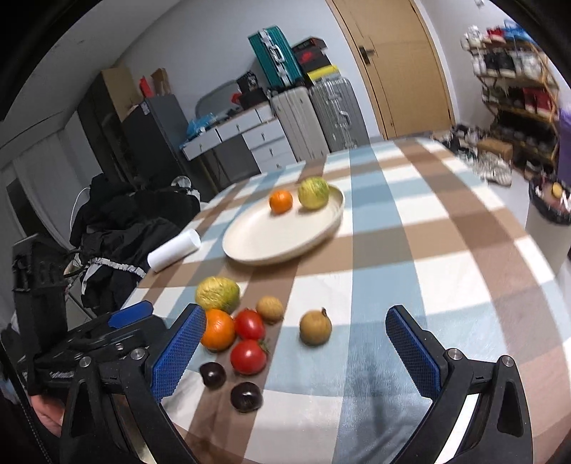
Guess how far the point at 312,62 is from the lens.
A: 31.2 centimetres
B: 299.7 centimetres
C: 141.0 centimetres
D: 66.4 centimetres
=> C: 141.0 centimetres
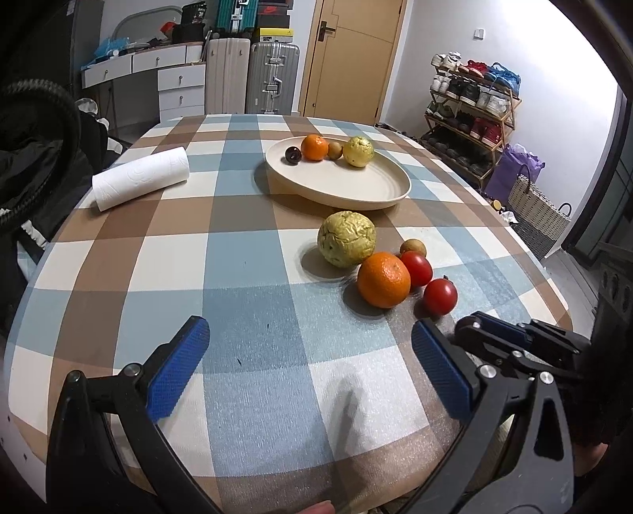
Guess how far the point at 214,417 is from the lens.
A: 48.3 centimetres
B: 10.4 centimetres
C: 104.3 centimetres
D: 22.4 centimetres
=> B: 10.4 centimetres
